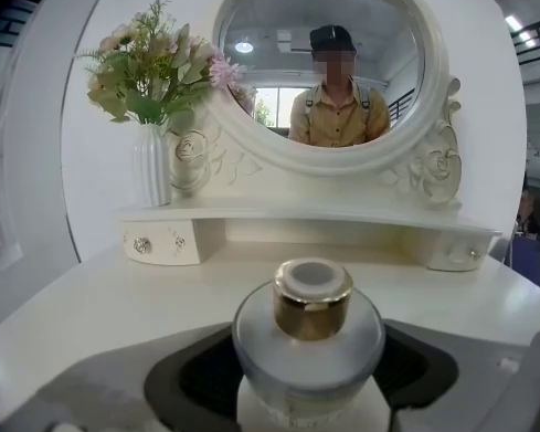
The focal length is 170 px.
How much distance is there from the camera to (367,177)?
0.909ft

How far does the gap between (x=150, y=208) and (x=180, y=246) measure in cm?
7.3

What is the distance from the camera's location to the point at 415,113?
22.0 centimetres

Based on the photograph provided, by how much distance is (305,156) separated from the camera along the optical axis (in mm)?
283

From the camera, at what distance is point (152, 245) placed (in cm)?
24.1

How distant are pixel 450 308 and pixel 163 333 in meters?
0.32

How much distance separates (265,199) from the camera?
29.9 centimetres

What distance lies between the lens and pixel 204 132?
30.6 cm

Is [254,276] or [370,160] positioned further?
[370,160]

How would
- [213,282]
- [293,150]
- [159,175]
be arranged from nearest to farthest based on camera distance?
[213,282]
[159,175]
[293,150]

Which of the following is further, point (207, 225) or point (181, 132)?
point (181, 132)

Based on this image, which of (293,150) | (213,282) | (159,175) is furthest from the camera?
(293,150)

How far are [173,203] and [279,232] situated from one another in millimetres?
191

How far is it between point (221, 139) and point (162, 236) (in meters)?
0.20

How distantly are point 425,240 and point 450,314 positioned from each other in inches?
5.48

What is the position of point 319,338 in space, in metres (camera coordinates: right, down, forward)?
(0.021, 0.058, 0.063)

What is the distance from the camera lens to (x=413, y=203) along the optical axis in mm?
266

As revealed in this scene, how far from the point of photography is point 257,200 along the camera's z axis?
0.28 meters

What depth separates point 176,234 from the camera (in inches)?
9.34

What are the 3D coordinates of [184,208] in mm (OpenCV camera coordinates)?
(-117, -12, 226)

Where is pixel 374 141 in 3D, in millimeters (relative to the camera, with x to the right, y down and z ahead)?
(184, -141, 256)

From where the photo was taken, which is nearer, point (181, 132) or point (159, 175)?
point (159, 175)

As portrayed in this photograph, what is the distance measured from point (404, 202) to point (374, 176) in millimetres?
88
